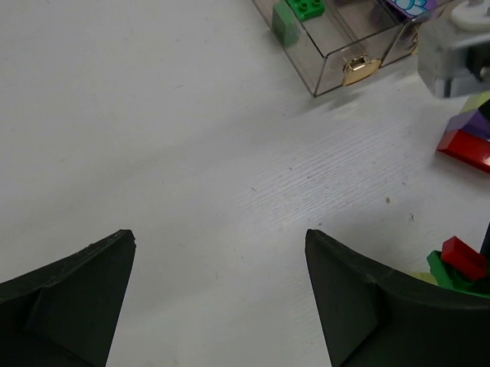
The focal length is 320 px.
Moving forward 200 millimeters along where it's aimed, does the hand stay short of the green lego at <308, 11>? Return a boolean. True
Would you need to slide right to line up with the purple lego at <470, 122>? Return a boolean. True
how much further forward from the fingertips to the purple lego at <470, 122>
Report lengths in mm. 146 millimeters
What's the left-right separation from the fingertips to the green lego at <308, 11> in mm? Right 98 millimeters
